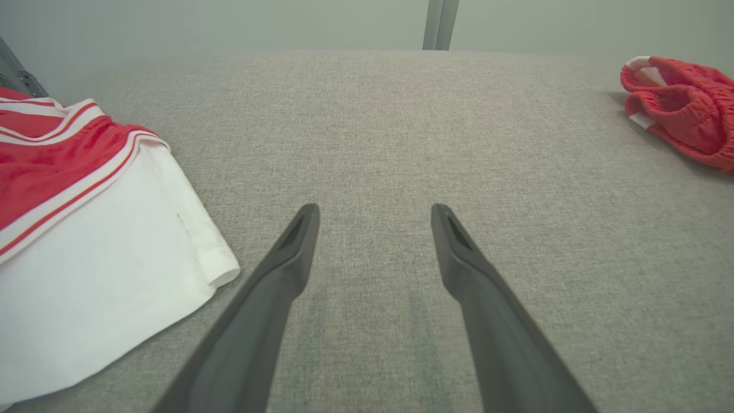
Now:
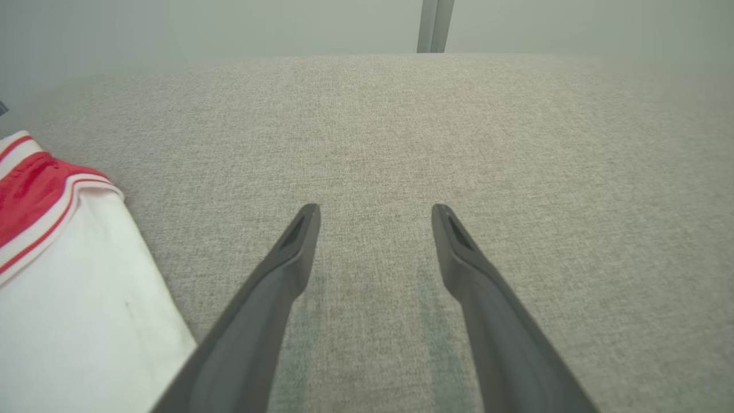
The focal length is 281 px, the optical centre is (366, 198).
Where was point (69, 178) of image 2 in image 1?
[131, 132]
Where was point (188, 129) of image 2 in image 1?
[218, 105]
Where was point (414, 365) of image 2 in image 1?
[379, 268]
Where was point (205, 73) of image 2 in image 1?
[230, 61]
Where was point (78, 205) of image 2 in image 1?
[138, 152]
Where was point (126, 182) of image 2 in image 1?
[170, 142]
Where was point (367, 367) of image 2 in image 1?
[345, 267]
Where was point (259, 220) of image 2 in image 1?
[273, 171]
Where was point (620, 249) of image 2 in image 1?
[553, 204]
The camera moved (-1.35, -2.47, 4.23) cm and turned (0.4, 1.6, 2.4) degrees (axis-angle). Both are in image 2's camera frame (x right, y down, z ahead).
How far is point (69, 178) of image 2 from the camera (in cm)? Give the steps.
In image 1: (131, 132)
Lens distortion: too large to triangulate
Depth ≈ 13.3 cm
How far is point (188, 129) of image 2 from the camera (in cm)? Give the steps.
In image 1: (218, 105)
Lens distortion: small
With the camera's turn undone = (218, 105) rotated by (-0.4, -1.6, -2.4) degrees = (204, 112)
Disparity in y = 112 − 129 = -17 px
Pixels from centre = 112 − 198 = -86 px
Depth = (focal length × move down − pixels from centre × move ahead) / disparity = (281 × (-2.47) − (-86) × 4.23) / (-17) = (-694.07 − (-363.78)) / (-17) = -330.29 / (-17) = 19.4 cm
